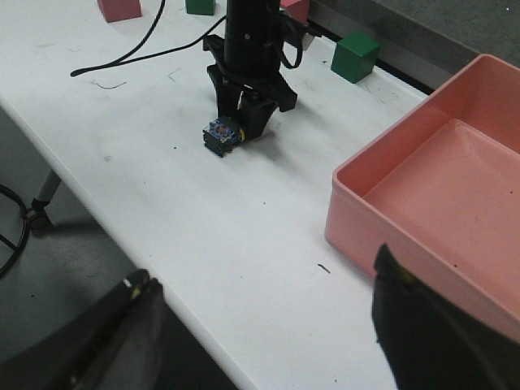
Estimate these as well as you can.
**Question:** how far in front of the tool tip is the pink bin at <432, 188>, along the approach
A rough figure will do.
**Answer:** 36 cm

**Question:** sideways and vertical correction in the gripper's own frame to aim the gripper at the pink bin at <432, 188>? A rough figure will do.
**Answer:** 21 cm to the right and 11 cm down

